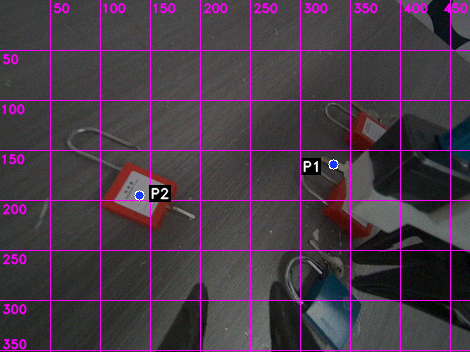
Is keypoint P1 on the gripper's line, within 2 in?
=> No.
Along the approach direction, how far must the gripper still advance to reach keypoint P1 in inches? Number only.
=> 6.8
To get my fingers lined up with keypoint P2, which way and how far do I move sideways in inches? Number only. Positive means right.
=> -3.0
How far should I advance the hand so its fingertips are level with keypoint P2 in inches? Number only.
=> 3.5
